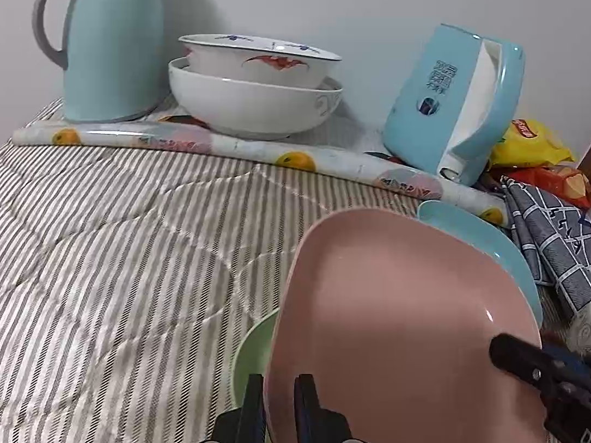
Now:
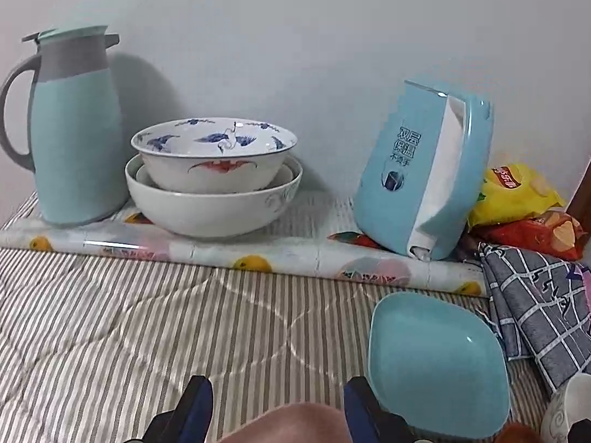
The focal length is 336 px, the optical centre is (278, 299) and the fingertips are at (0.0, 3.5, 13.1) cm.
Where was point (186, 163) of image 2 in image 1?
[241, 55]
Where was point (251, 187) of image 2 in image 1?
[301, 89]
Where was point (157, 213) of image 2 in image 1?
[205, 101]
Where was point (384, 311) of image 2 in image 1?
[425, 215]
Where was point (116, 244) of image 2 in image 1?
[152, 134]
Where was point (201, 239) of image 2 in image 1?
[244, 135]
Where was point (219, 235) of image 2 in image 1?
[264, 132]
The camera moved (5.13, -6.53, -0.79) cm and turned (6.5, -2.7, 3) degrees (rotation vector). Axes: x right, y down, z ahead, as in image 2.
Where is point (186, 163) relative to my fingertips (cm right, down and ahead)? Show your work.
Same point in image 1: (241, 55)
Lens distortion: noticeable, but triangulation still works here
With the camera's turn undone = (241, 55) rotated by (-6.5, 2.7, -3) degrees = (248, 112)
Parallax in x = 248 - 186 = 62 px
Pixels from centre = 248 - 278 = -30 px
Depth = (focal length · move right - pixels from centre · move ahead) / parallax = (336 · 5.13 - (-30) · (-0.79)) / 62 = (1723.68 - 23.7) / 62 = 1699.98 / 62 = 27.4 cm
Right of the camera ≈ -8.2 cm
Down from the camera ≈ -12.1 cm
From the fingertips = (right, down, depth) - fingertips = (-8.2, -12.1, 27.4) - (0.0, 3.5, 13.1) = (-8.2, -15.6, 14.3) cm
Is that point where the fingertips would close? no
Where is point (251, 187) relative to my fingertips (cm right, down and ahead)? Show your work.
Same point in image 1: (301, 89)
Lens distortion: noticeable, but triangulation still works here
With the camera's turn undone = (301, 89) rotated by (-6.5, 2.7, -3) degrees = (306, 137)
Parallax in x = 306 - 251 = 55 px
Pixels from centre = 306 - 278 = 28 px
Depth = (focal length · move right - pixels from centre · move ahead) / parallax = (336 · 5.13 - 28 · (-0.79)) / 55 = (1723.68 - (-22.12)) / 55 = 1745.8 / 55 = 31.7 cm
Right of the camera ≈ -2.6 cm
Down from the camera ≈ -11.0 cm
From the fingertips = (right, down, depth) - fingertips = (-2.6, -11.0, 31.7) - (0.0, 3.5, 13.1) = (-2.6, -14.5, 18.6) cm
Is that point where the fingertips would close? no
